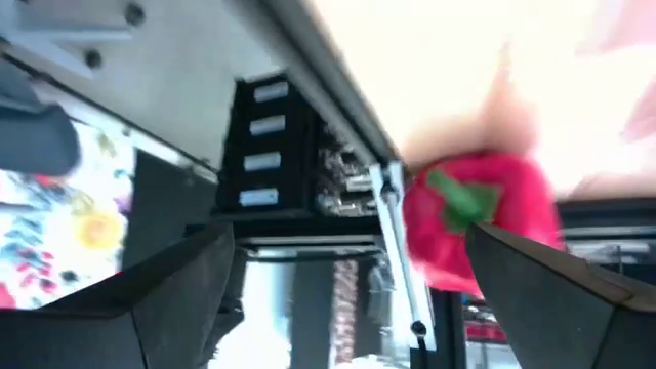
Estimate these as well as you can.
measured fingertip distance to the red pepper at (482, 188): 7.8 cm
